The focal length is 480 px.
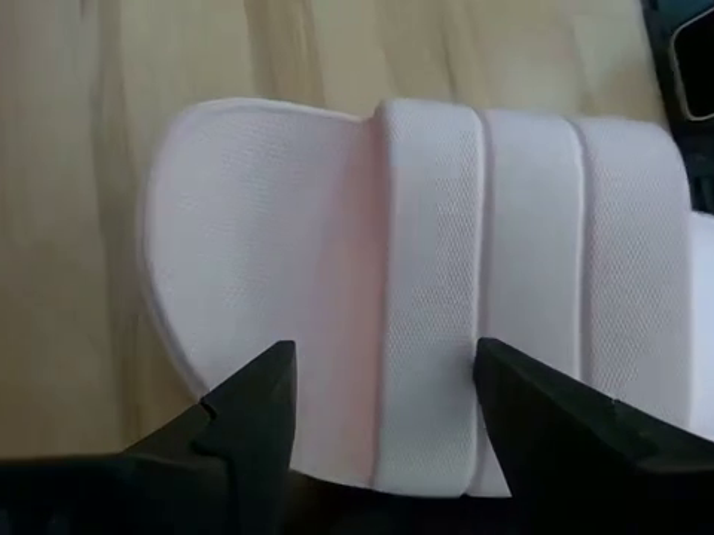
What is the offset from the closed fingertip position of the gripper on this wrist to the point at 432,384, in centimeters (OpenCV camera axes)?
(1.0, 0.7, 0.2)

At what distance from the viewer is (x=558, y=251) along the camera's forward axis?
4.60 inches

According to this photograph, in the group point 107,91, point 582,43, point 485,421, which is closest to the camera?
point 485,421

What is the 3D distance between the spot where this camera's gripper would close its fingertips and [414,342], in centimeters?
0.7

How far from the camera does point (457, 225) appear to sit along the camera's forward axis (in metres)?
0.112

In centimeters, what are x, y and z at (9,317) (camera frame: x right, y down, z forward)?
(-8.6, 1.2, 11.6)

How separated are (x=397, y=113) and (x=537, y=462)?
0.268 feet

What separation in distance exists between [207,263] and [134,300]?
27 millimetres

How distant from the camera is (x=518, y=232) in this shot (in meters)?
0.115

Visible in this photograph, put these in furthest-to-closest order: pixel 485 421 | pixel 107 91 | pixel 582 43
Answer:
pixel 582 43 > pixel 107 91 > pixel 485 421

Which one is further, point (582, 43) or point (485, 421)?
point (582, 43)

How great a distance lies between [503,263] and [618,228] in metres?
0.031

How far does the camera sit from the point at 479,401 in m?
0.106

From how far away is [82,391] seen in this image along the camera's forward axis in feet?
0.393

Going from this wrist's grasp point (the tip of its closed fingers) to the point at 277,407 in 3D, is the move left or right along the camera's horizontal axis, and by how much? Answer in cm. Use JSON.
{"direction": "left", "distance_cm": 2.0}

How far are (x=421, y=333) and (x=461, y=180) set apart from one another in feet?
0.121

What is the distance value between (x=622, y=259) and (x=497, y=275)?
0.108 feet

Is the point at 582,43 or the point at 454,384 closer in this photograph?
the point at 454,384

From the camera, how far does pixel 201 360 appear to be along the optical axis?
0.115 m

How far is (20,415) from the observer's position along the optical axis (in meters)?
0.114

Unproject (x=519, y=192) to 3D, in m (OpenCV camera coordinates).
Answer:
(0.039, -0.018, 0.115)

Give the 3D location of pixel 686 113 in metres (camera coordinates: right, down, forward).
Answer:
(0.143, -0.067, 0.211)

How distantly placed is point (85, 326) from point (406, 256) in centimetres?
8.5

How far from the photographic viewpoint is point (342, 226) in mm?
119

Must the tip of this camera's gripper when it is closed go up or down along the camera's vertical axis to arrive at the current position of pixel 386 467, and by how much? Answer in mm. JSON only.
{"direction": "down", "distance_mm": 26}

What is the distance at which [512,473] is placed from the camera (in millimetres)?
89
